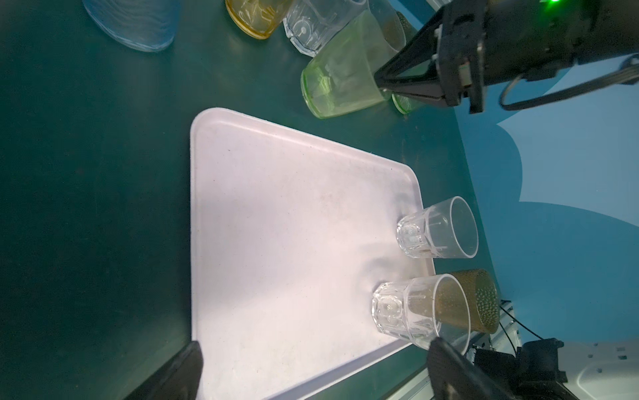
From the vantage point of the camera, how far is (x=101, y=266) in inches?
6.18

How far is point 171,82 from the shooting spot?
0.210 m

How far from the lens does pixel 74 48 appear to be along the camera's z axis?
17.3cm

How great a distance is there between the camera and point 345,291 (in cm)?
27.9

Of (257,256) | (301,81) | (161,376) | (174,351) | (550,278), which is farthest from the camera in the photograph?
(550,278)

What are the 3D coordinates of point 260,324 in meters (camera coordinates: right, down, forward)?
(-0.051, 0.092, 0.210)

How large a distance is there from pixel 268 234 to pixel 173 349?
0.116 metres

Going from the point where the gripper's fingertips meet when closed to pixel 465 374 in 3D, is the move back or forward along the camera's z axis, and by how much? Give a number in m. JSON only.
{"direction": "back", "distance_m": 0.023}

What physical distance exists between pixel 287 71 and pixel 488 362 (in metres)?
0.549

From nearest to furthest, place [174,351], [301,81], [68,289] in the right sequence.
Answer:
[68,289] → [174,351] → [301,81]

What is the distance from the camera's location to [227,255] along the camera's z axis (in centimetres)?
20.5

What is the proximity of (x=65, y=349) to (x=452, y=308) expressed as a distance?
367mm

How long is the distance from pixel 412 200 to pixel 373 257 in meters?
0.158

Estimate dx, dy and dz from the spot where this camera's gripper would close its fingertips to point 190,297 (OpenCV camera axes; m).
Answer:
(-0.102, 0.009, 0.090)

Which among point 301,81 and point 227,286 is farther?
point 301,81

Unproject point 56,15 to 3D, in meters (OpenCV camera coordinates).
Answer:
(-0.197, -0.145, 0.171)

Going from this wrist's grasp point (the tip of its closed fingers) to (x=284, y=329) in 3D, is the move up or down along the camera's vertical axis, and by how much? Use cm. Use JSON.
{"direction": "down", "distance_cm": 5.3}

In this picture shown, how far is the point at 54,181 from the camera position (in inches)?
5.99

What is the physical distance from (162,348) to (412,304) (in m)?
0.240

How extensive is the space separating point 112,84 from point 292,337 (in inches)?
10.24

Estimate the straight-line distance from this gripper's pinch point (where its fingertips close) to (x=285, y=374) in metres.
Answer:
0.153

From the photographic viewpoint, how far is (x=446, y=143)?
0.574 metres

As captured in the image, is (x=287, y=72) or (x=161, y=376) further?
(x=287, y=72)

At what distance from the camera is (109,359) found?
5.92 inches

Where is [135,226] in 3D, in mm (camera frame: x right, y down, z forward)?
(-139, 5, 173)

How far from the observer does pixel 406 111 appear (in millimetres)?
465

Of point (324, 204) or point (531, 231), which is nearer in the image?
point (324, 204)
